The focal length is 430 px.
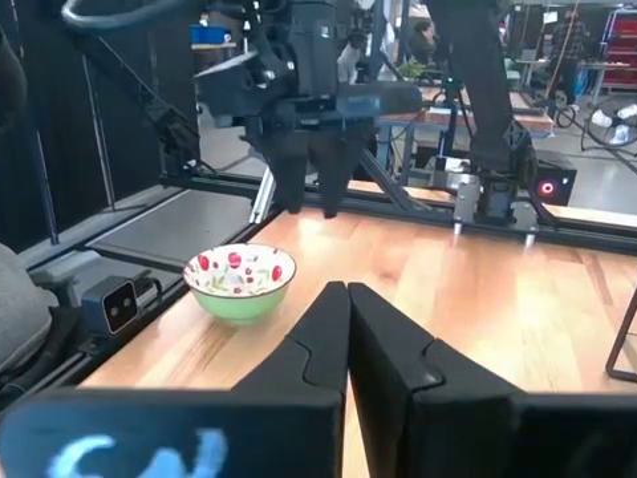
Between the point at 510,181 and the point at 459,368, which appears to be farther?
the point at 510,181

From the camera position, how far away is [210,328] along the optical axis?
1.620 ft

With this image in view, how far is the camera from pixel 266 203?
865 millimetres

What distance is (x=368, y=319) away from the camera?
3.42 inches

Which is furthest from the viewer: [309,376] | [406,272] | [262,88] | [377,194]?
[377,194]

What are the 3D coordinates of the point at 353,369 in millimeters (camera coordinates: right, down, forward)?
(8, 29, 96)

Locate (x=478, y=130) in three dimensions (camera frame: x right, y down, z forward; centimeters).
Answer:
(22.4, -15.2, 62.0)

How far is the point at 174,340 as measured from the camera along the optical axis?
0.469 m

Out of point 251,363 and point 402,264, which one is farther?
point 402,264

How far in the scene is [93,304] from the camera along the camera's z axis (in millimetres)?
437

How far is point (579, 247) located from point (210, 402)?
2.717 ft

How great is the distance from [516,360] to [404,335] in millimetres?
449

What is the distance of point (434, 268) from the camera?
66.6cm

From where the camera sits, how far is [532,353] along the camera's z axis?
0.478 metres

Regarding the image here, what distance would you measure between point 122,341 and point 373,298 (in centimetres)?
44.0

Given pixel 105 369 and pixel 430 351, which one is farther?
pixel 105 369

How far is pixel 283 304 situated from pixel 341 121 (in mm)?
311

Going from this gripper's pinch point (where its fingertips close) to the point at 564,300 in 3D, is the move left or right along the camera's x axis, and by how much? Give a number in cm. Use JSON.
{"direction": "right", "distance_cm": 31.8}

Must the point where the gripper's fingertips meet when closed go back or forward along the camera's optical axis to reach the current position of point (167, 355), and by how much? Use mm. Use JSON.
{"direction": "forward", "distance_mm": 336}

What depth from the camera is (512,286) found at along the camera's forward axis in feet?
2.031

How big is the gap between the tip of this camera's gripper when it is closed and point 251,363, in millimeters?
351

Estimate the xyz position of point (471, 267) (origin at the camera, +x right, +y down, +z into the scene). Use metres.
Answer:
(0.232, 0.043, 0.671)

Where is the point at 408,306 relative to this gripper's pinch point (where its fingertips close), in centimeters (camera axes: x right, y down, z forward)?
(10.8, 6.7, 45.8)

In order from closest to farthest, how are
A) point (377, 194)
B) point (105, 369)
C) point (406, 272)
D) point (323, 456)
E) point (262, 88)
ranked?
point (323, 456)
point (262, 88)
point (105, 369)
point (406, 272)
point (377, 194)

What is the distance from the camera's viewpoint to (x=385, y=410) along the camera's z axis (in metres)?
0.076

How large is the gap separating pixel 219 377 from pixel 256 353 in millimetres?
53

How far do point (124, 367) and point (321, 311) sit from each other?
40.7 centimetres
